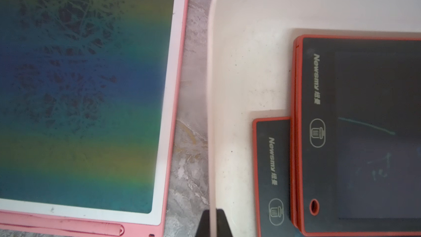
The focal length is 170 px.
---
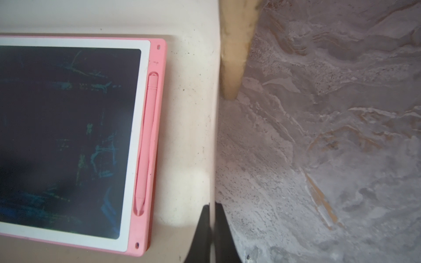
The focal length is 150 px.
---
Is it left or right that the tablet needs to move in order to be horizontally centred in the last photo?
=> Right.
